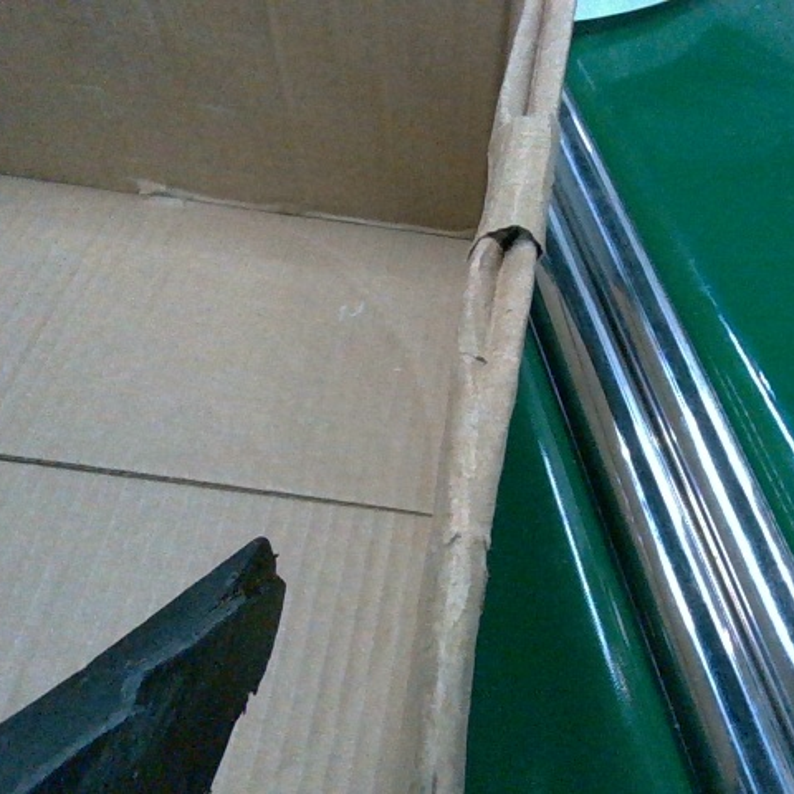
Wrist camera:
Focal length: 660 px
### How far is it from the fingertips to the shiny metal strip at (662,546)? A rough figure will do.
19 centimeters

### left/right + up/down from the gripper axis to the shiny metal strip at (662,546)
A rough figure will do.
right 6 centimeters; down 12 centimeters

